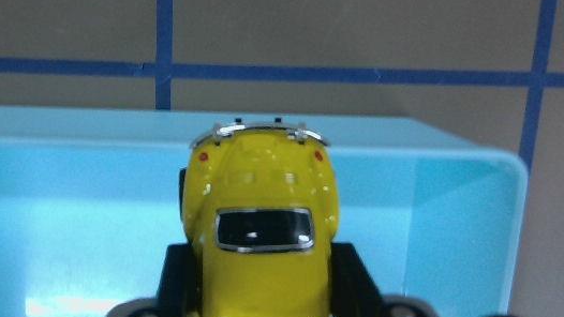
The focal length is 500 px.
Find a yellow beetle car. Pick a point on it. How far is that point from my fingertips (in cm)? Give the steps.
Where the fingertips would meet: pixel (260, 276), depth ~ 16.0 cm
Yellow beetle car: pixel (260, 213), depth ~ 13.7 cm
Forward = object depth - fingertip depth = 13.7 - 16.0 = -2.3 cm
Right of the fingertips ~ -0.2 cm
Down from the fingertips ~ -2.6 cm
Total distance = sqrt(forward**2 + right**2 + down**2) = sqrt((-2.3)**2 + (-0.2)**2 + (-2.6)**2) = 3.5 cm
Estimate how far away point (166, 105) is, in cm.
32.2
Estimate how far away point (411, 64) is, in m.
0.316
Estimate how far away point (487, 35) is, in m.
0.312
